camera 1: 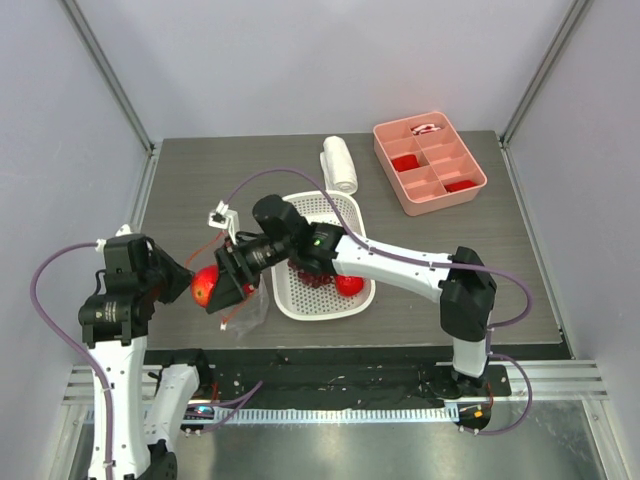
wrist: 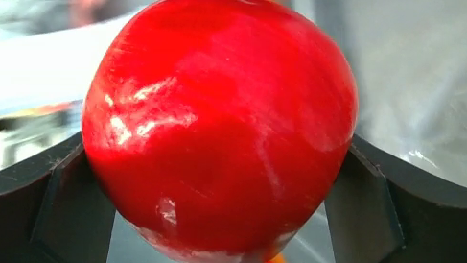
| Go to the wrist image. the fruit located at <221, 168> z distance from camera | 3.2 inches |
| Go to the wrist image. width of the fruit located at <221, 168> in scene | 2.5 inches |
